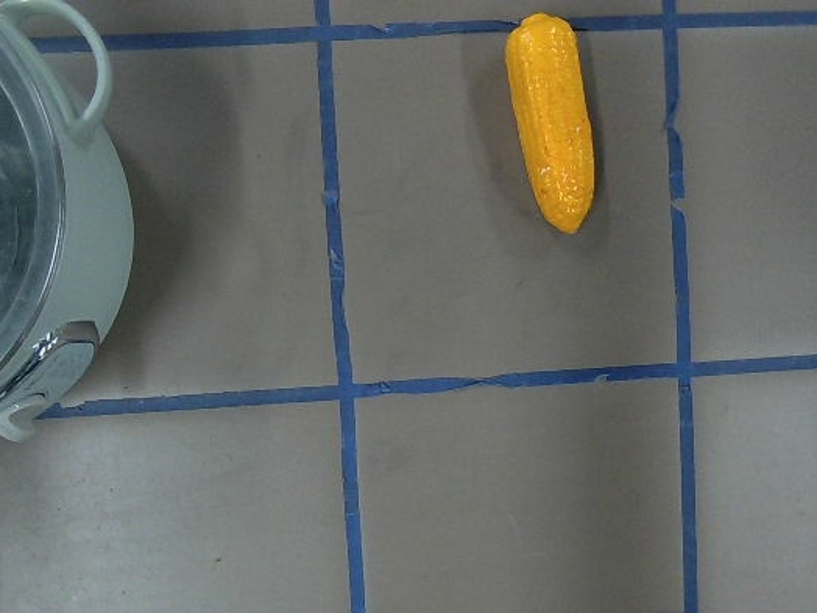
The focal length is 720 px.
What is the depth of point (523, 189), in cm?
48.6
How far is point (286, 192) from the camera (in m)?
0.477
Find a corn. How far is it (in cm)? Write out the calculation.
Location: (551, 120)
Edge pixels: (518, 129), (590, 117)
Apparent span = sqrt((590 - 518)^2 + (129 - 117)^2) = 73 px
Physical span: about 4.5 cm
Distance from the camera = focal length * physical span / apparent span = 720 * 4.5 / 73 = 44.4 cm
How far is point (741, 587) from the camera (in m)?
0.509
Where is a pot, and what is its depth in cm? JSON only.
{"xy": [91, 233], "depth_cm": 37.3}
